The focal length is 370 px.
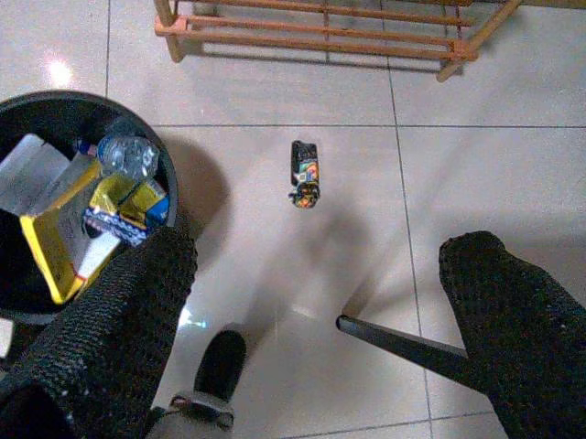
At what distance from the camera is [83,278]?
45.5 centimetres

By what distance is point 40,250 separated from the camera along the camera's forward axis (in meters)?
0.389

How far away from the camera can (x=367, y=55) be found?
0.751 m

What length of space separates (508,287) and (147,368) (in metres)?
0.073

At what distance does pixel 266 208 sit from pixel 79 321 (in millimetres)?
606

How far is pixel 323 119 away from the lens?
707mm

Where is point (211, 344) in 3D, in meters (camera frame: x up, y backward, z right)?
(-0.219, -0.626, -0.139)

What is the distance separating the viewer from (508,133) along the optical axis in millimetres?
754

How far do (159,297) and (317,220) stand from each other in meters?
0.604

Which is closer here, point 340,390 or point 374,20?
point 340,390

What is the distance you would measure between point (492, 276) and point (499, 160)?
0.772 metres

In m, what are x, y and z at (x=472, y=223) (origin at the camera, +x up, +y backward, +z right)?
(-0.016, -0.720, 0.349)

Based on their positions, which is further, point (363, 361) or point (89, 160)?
point (363, 361)

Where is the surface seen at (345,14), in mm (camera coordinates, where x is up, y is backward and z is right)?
(391, -718, 102)

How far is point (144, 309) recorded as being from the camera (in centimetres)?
7.1

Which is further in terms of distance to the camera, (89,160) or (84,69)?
(84,69)

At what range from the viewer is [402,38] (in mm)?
691

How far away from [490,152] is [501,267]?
2.506ft

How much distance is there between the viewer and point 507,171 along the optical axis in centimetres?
74.5

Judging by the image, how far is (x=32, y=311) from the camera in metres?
0.427

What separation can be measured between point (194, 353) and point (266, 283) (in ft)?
0.550

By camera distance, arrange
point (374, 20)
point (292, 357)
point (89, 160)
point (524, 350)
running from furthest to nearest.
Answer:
point (374, 20) > point (292, 357) > point (89, 160) > point (524, 350)

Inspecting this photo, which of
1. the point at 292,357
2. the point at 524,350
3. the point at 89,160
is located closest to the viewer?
the point at 524,350
